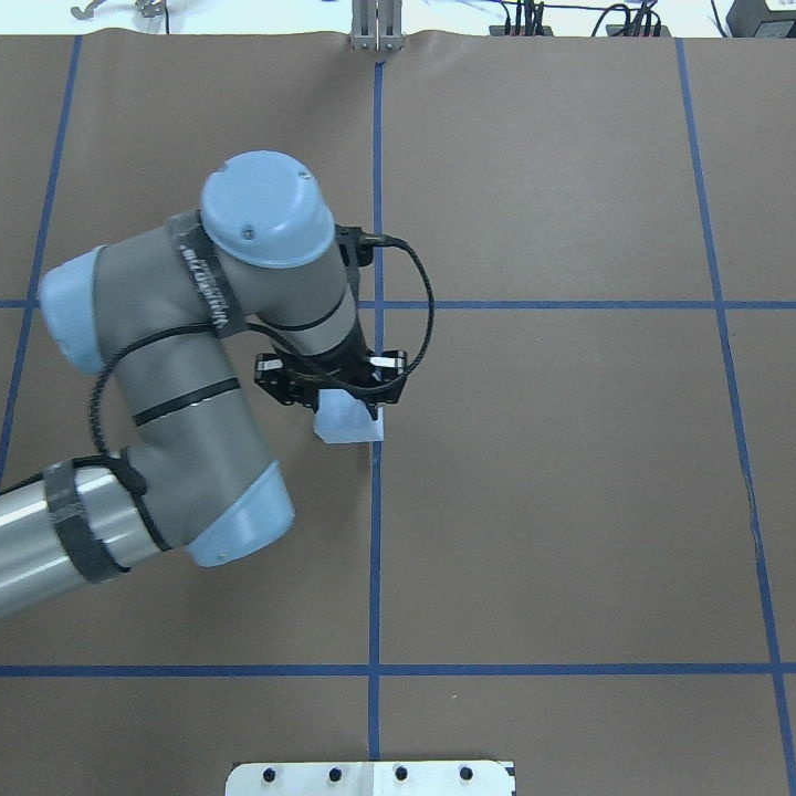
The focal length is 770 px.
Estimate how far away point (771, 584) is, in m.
0.790
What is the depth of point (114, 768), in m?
0.723
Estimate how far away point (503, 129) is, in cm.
98.9
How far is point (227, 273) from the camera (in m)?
0.494
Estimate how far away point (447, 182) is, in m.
0.965
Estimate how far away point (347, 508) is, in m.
0.816
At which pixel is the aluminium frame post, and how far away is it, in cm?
(376, 25), 99.1 cm
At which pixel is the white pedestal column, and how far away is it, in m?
(242, 777), 0.710 m
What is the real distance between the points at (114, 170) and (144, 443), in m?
0.580
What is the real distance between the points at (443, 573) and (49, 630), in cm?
39.6
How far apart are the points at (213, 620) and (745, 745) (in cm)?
52.7
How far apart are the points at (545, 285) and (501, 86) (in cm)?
30.3
